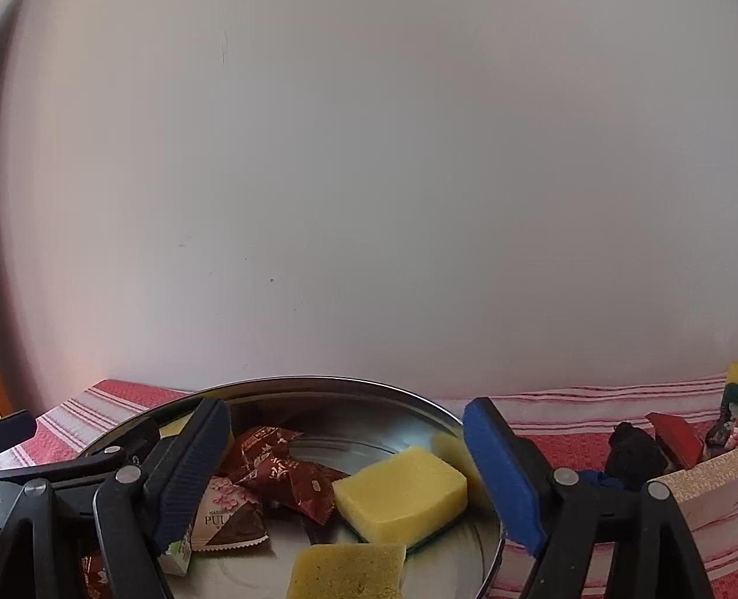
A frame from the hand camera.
point 439,272 depth from viewpoint (millimeters): 326
greater camera distance (point 51,263, point 543,247): point 51,263
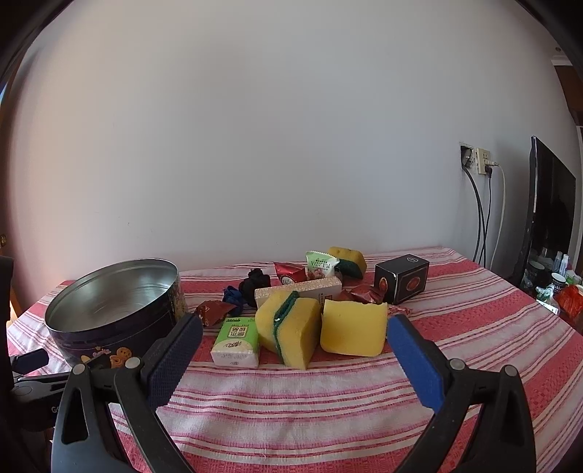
point 414,83 depth from viewpoint (millimeters): 408
greater camera distance (point 354,134, point 448,323): point 354,134
